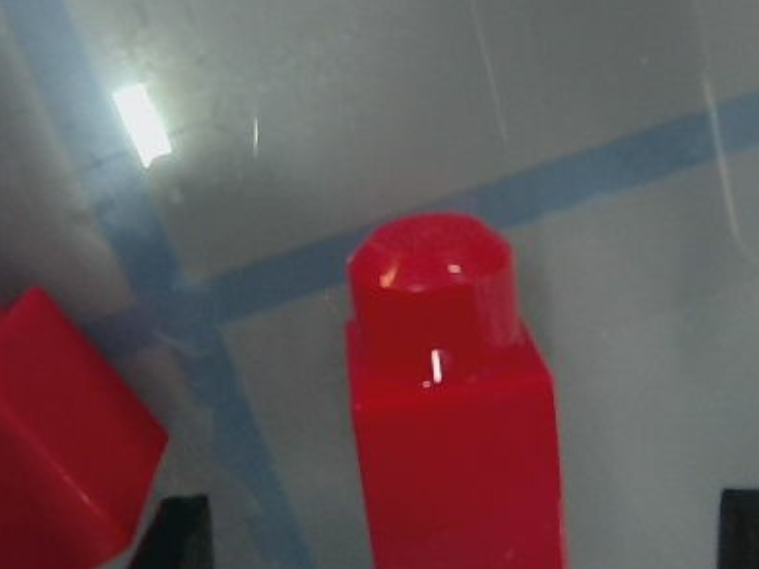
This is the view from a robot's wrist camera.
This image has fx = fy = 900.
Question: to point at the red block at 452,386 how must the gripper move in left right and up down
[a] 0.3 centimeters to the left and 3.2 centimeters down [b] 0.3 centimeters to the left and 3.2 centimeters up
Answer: b

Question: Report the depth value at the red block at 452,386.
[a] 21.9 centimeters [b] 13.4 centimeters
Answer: b

